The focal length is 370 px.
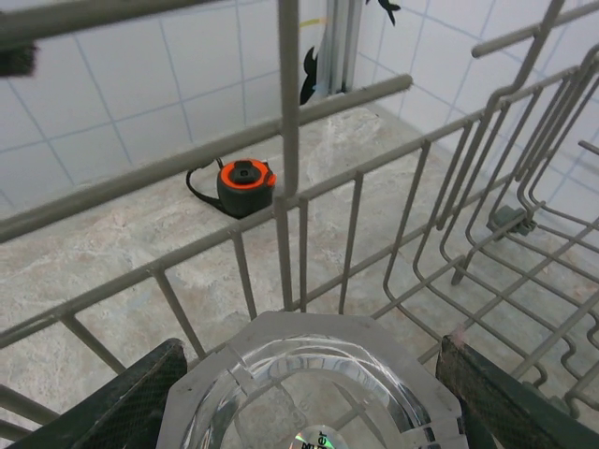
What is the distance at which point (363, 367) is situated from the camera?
0.345 feet

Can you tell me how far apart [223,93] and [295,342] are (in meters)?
0.44

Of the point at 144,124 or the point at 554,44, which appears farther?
the point at 144,124

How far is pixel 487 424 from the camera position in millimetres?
68

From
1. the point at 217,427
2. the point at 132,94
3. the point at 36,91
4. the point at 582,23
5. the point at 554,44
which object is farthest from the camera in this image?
the point at 132,94

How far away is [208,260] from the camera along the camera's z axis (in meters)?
0.32

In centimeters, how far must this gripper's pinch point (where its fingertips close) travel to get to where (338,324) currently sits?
2.2

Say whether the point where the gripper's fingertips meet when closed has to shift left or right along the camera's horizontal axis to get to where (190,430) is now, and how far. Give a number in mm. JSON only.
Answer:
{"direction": "left", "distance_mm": 28}

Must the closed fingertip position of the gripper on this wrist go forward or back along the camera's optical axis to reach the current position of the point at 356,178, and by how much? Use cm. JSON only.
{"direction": "forward", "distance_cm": 5.7}

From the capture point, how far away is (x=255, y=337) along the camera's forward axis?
0.11 m

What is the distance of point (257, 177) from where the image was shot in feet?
1.12

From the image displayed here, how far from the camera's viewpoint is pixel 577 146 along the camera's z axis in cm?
33.5

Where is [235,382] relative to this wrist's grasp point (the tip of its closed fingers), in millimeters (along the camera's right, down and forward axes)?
(-21, 9, 6)

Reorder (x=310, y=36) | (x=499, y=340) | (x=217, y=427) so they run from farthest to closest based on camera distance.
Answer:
(x=310, y=36) > (x=499, y=340) > (x=217, y=427)

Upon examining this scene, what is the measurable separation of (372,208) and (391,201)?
23 mm

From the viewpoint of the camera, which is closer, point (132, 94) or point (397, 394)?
point (397, 394)

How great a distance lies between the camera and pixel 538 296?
297 mm

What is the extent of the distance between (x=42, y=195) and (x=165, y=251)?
223mm

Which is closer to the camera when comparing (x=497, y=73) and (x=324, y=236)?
(x=324, y=236)

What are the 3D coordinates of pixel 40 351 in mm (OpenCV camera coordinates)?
(-191, 92, 263)

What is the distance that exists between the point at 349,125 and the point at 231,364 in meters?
0.41

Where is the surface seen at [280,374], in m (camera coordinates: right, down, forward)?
(-0.007, 0.044, 0.106)

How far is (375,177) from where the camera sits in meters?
0.40

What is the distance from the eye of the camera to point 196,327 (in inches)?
10.91

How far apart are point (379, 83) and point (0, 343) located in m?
0.13

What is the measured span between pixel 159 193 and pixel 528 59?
33.3 centimetres

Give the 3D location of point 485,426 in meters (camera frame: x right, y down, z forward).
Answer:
(0.035, 0.039, 0.070)
